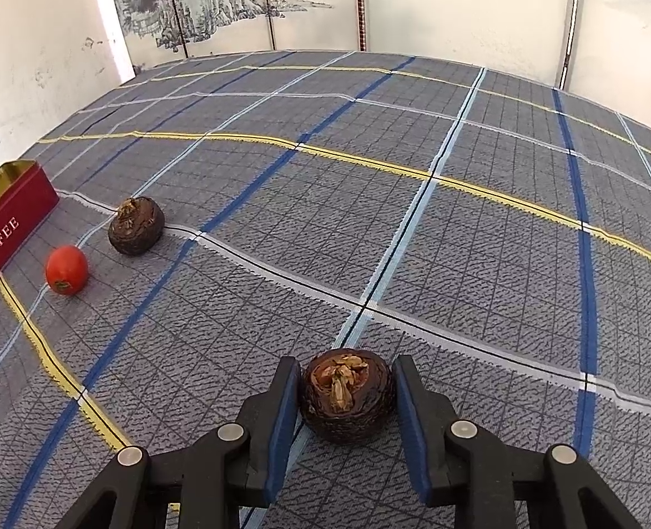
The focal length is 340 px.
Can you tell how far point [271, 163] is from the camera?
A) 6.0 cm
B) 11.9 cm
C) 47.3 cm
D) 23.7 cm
D

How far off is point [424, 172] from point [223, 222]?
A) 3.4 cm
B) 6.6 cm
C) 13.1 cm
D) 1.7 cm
C

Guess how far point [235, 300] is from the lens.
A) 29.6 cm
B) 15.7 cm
B

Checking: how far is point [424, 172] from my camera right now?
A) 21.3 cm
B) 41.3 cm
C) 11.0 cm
A

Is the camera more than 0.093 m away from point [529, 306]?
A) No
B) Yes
B

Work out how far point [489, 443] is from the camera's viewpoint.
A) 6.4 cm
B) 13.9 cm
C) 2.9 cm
A

